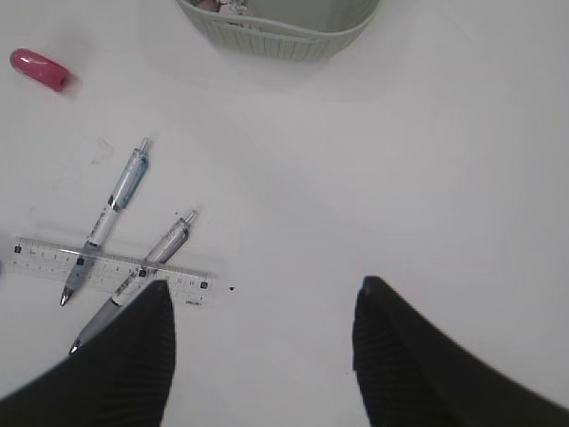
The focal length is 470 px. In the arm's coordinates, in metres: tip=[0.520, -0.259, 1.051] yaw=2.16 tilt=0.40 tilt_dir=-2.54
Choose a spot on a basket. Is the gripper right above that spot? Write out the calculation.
Basket: pixel (306, 21)
Going straight down, the gripper lands at: (258, 215)
Offset right in the image ≈ 0.042 m
Offset up in the image ≈ 0.165 m
Image right, in the arm's axes = (cos(yaw), sin(yaw)) = (cos(2.16), sin(2.16)) = (-0.556, 0.831)
Image up, in the arm's axes = (-sin(yaw), cos(yaw)) = (-0.831, -0.556)
Move = offset right · image right + offset up · image up = 0.042 · (-0.556, 0.831) + 0.165 · (-0.831, -0.556) = (-0.160, -0.057) m
New position = tip + move = (0.520, -0.259) + (-0.160, -0.057) = (0.360, -0.316) m
Length of the move = √((-0.160)² + (-0.057)²) = 0.170 m
Lined up (within 0.02 m)? 0.170 ≥ 0.02, so no
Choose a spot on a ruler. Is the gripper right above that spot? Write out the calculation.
Ruler: pixel (35, 259)
Going straight down, the gripper lands at: (258, 215)
Offset right in the image ≈ -0.177 m
Offset up in the image ≈ -0.033 m
Image right, in the arm's axes = (cos(yaw), sin(yaw)) = (cos(2.16), sin(2.16)) = (-0.556, 0.831)
Image up, in the arm's axes = (-sin(yaw), cos(yaw)) = (-0.831, -0.556)
Move = offset right · image right + offset up · image up = -0.177 · (-0.556, 0.831) + (-0.033) · (-0.831, -0.556) = (0.126, -0.129) m
New position = tip + move = (0.520, -0.259) + (0.126, -0.129) = (0.646, -0.388) m
Length of the move = √(0.126² + (-0.129)²) = 0.180 m
Lined up (within 0.02 m)? 0.180 ≥ 0.02, so no
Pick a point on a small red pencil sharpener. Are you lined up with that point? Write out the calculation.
Small red pencil sharpener: pixel (52, 74)
Going straight down, the gripper lands at: (258, 215)
Offset right in the image ≈ -0.160 m
Offset up in the image ≈ 0.112 m
Image right, in the arm's axes = (cos(yaw), sin(yaw)) = (cos(2.16), sin(2.16)) = (-0.556, 0.831)
Image up, in the arm's axes = (-sin(yaw), cos(yaw)) = (-0.831, -0.556)
Move = offset right · image right + offset up · image up = -0.160 · (-0.556, 0.831) + 0.112 · (-0.831, -0.556) = (-0.004, -0.195) m
New position = tip + move = (0.520, -0.259) + (-0.004, -0.195) = (0.516, -0.454) m
Length of the move = √((-0.004)² + (-0.195)²) = 0.195 m
Lined up (within 0.02 m)? 0.195 ≥ 0.02, so no
